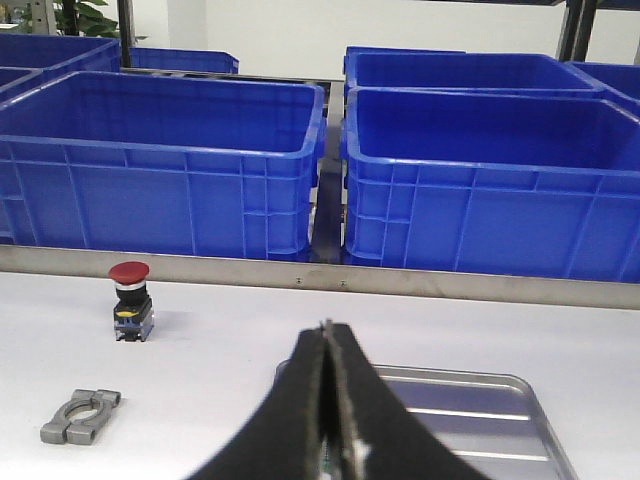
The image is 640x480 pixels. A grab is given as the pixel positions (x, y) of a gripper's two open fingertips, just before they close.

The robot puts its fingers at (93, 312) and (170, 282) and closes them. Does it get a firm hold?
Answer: Yes

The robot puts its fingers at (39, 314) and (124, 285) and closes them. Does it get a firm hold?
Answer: No

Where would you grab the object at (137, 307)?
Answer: [[100, 300], [162, 291]]

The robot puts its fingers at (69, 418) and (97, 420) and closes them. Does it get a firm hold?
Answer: No

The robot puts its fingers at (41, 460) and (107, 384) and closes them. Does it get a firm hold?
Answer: Yes

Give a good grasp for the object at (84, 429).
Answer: [[45, 416], [121, 422]]

